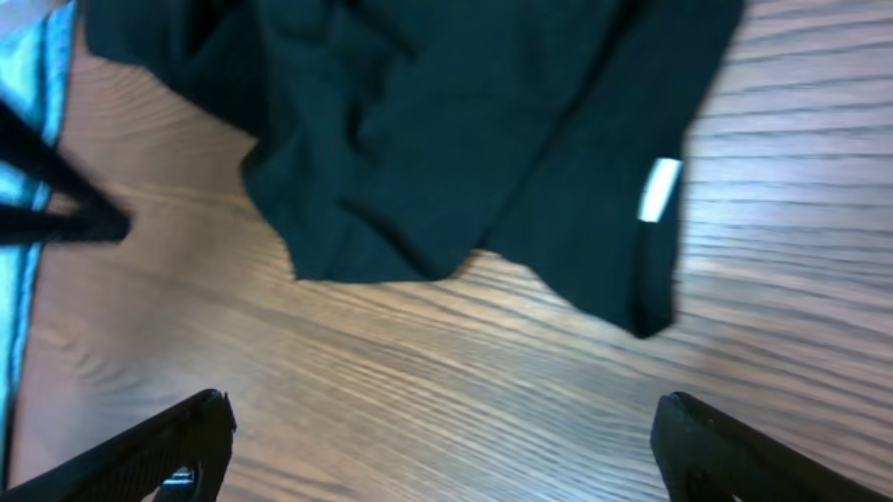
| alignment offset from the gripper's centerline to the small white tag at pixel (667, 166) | Right by 10 cm, up by 2 cm. |
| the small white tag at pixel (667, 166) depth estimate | 19 cm. |
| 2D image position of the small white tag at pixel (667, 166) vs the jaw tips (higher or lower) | Higher. |
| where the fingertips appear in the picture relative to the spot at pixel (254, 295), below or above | Below. |
